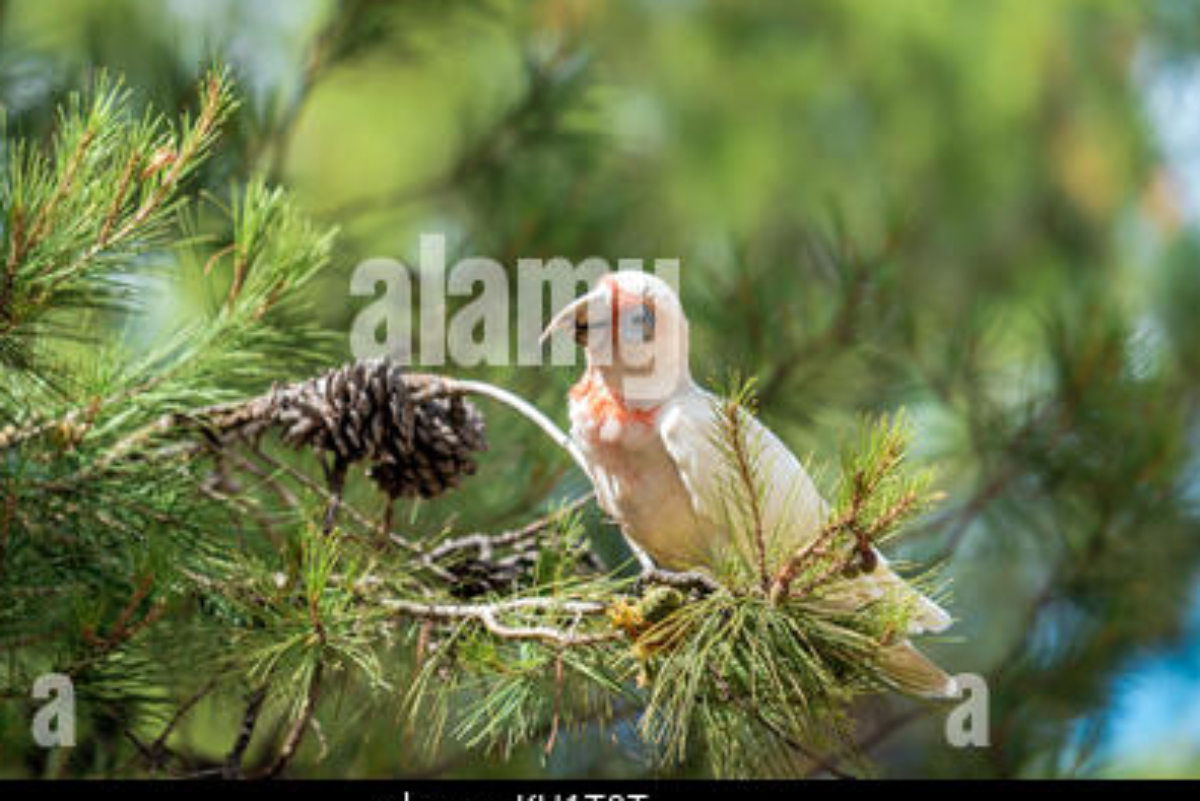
What width must the gripper clear to close on the pine cone seen at (373,424)? -> 0.07 m
Determine the distance from the twig seen at (510,607) to the pine cone seen at (373,424). -> 0.14 m
What's the range from the camera to the twig seen at (510,607)? -> 1.24 m
What length does the pine cone seen at (373,424) have? -> 0.17 m
At what distance from the camera does the white cockatoo seen at (689,458) appear? -> 1.33 m
